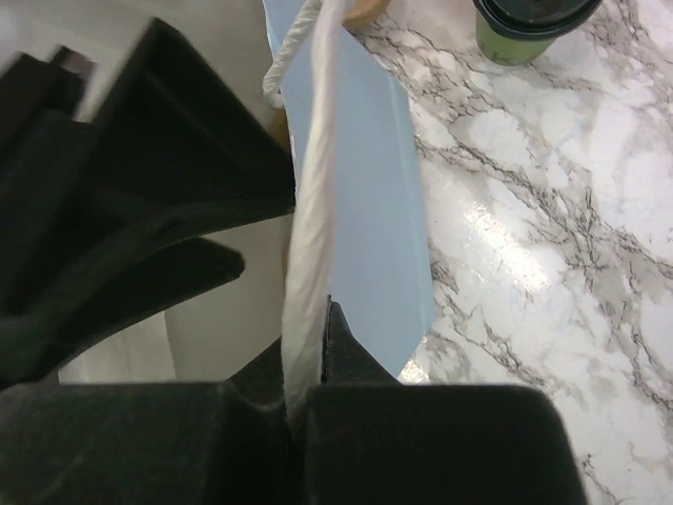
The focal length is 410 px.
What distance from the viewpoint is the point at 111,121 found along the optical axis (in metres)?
0.107

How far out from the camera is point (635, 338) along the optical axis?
38.7 centimetres

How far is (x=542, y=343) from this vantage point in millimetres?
405

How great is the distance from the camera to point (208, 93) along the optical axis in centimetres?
13.4

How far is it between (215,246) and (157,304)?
4.4cm

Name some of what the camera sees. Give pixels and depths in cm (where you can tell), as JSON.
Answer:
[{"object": "marble bench", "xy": [548, 274], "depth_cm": 39.8}, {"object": "light blue paper bag", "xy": [368, 180]}]

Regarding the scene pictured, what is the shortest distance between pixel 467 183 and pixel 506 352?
17.4 cm

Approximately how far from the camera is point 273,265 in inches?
13.04

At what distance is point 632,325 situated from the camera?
0.386 m

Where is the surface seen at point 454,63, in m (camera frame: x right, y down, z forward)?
(0.112, -0.185, 0.398)

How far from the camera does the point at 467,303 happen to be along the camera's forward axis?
41.7 centimetres

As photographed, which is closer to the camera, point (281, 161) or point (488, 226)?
point (281, 161)

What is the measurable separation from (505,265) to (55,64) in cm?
38.5

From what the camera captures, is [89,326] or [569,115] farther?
[569,115]

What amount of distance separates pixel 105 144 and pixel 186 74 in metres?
0.038

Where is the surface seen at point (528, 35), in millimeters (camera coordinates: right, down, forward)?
(132, -153, 284)

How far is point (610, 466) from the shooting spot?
402mm

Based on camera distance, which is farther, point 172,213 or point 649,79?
point 649,79
